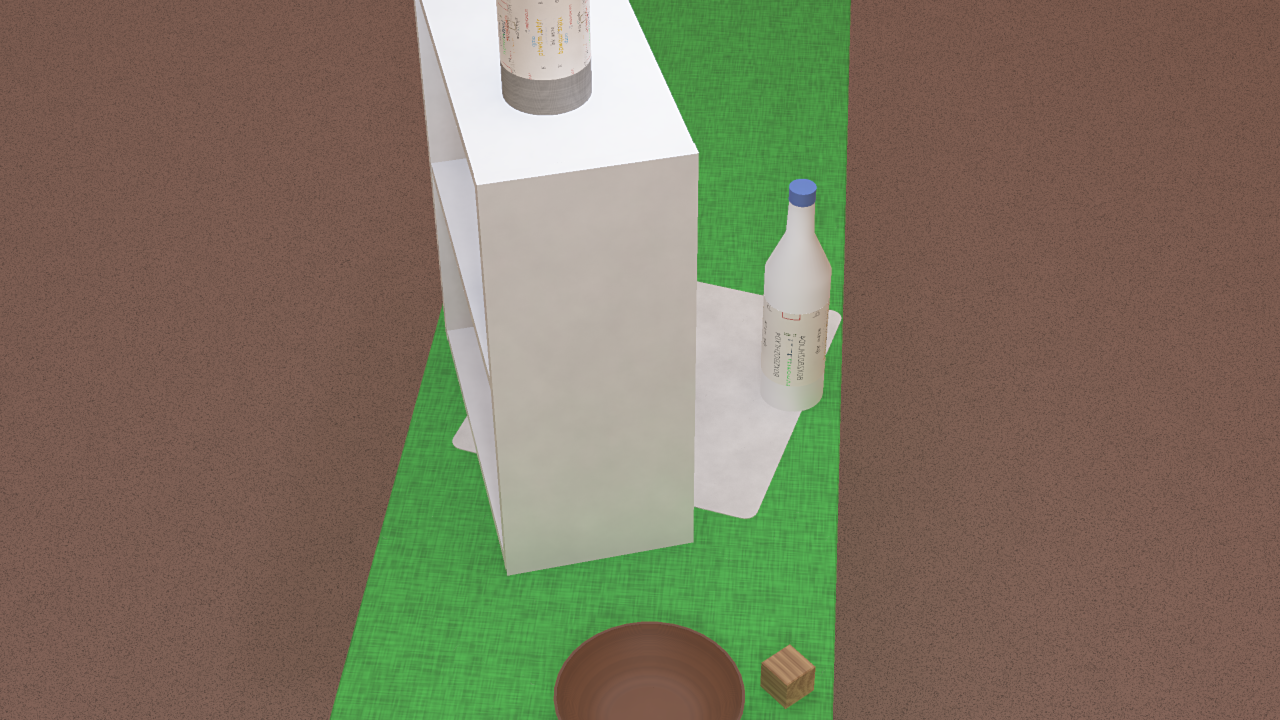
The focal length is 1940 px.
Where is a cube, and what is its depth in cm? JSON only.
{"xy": [787, 676], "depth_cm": 194.9}
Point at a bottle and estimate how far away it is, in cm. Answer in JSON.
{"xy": [795, 309], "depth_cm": 220.2}
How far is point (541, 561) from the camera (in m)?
2.106
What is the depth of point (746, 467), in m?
2.233
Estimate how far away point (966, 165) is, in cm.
387.7
